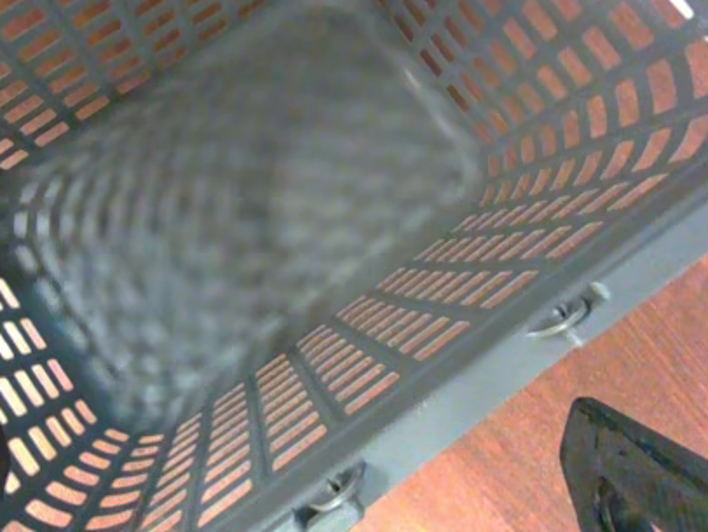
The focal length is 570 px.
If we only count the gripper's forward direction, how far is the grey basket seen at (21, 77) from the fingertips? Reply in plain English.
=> The forward distance from the fingertips along the approach axis to the grey basket seen at (21, 77) is 28.8 cm.
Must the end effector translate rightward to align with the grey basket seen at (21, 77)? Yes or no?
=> no
